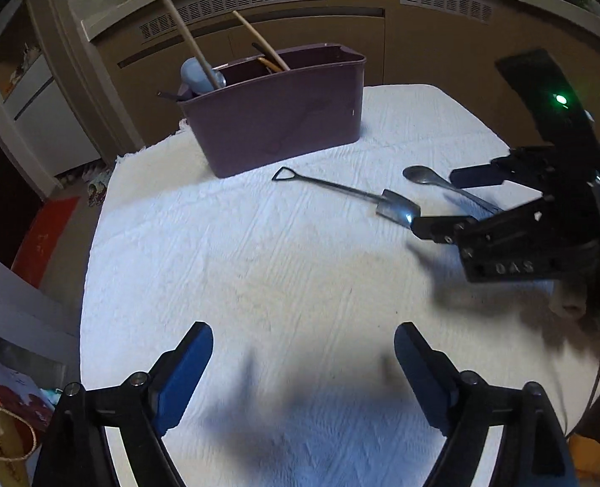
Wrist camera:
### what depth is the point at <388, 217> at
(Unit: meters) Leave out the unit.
0.220

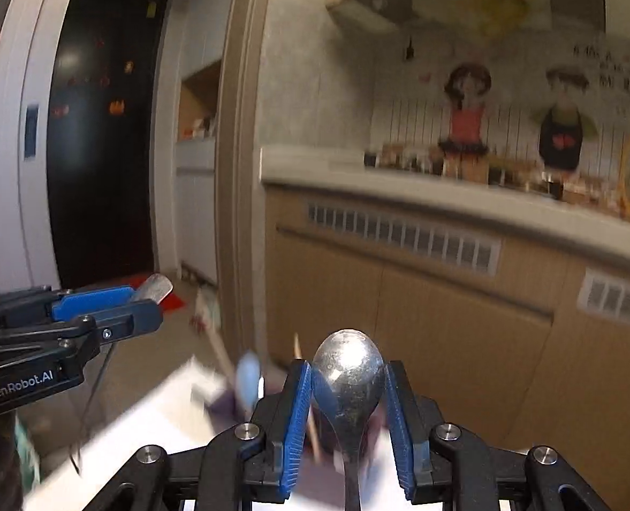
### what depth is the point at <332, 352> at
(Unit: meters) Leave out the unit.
0.126

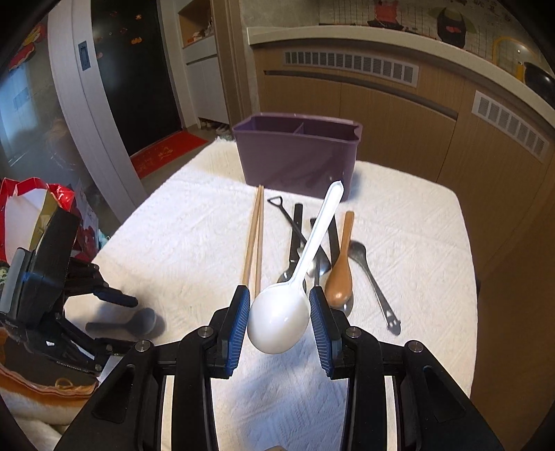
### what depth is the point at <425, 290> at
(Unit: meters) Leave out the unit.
0.210

